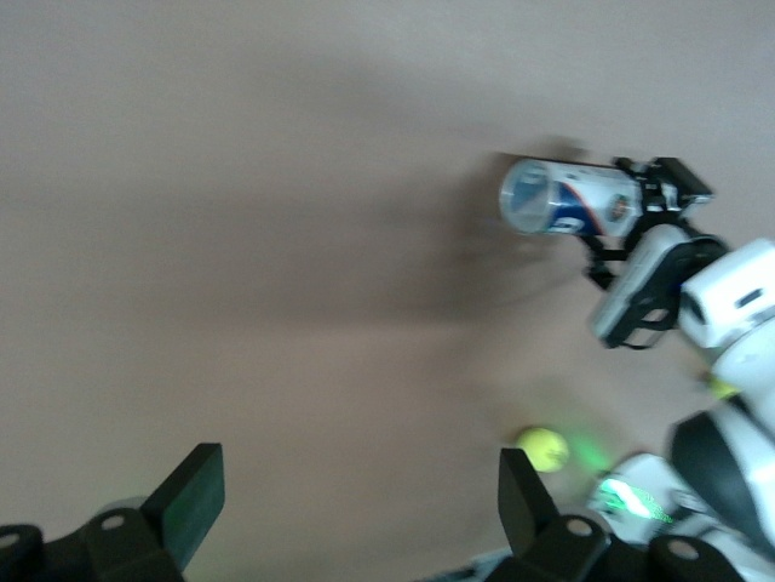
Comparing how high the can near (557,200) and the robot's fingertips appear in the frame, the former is higher.
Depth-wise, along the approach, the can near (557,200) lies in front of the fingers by 265 mm.
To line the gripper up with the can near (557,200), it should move 158 mm right and 125 mm up.
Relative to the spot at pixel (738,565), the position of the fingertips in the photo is higher.
